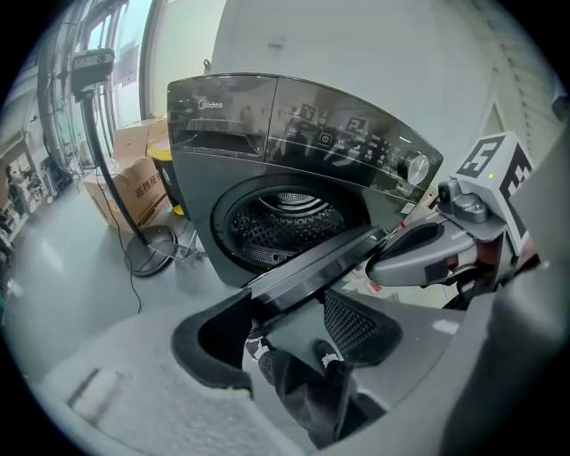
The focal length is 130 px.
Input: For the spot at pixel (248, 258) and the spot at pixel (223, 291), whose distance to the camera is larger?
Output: The spot at pixel (223, 291) is the more distant one.
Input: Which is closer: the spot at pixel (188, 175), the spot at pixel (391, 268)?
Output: The spot at pixel (391, 268), it seems.
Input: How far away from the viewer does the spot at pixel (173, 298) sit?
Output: About 0.56 m from the camera.
